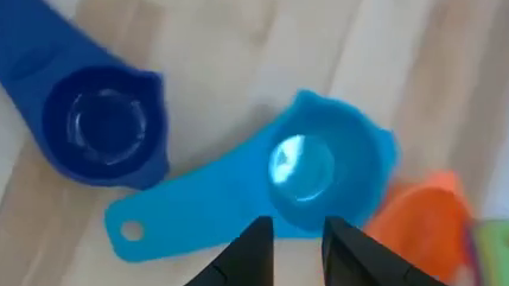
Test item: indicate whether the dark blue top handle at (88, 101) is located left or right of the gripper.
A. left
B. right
A
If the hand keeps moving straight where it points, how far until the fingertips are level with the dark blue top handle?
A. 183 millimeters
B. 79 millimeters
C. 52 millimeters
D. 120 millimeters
B
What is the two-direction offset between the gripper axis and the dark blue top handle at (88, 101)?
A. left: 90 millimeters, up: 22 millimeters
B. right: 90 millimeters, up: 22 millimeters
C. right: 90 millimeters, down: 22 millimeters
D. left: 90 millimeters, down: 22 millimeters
A
